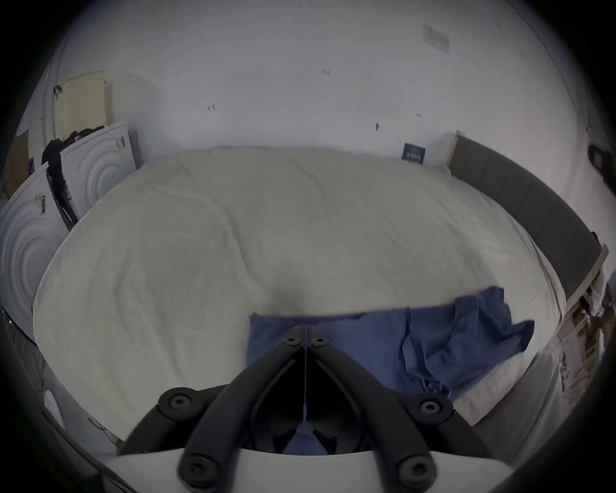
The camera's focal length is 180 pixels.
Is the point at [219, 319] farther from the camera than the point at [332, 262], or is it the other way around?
The point at [332, 262]

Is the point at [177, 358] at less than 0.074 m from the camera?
Nope

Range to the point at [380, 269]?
0.292 m

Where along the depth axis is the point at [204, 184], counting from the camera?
0.465 m

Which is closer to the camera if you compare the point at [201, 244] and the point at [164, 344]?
The point at [164, 344]

